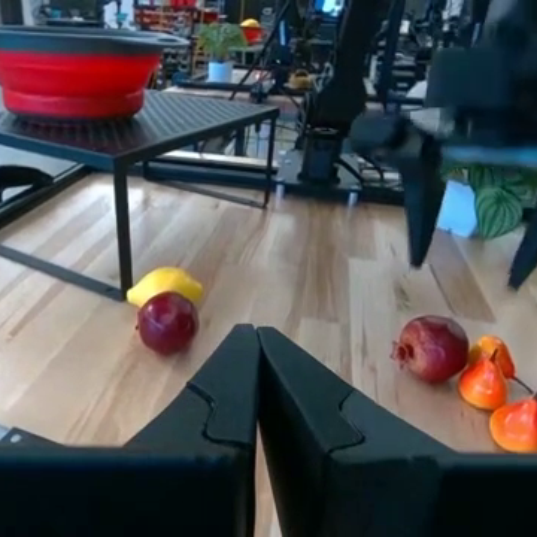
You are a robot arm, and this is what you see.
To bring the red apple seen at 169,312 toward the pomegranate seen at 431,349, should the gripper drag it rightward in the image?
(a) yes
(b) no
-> (a) yes
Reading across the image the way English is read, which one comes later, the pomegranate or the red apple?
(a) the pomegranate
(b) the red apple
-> (a) the pomegranate
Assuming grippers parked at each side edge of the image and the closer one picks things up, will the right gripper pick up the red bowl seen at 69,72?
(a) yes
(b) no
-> (b) no
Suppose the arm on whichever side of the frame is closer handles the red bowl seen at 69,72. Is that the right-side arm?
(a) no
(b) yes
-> (a) no
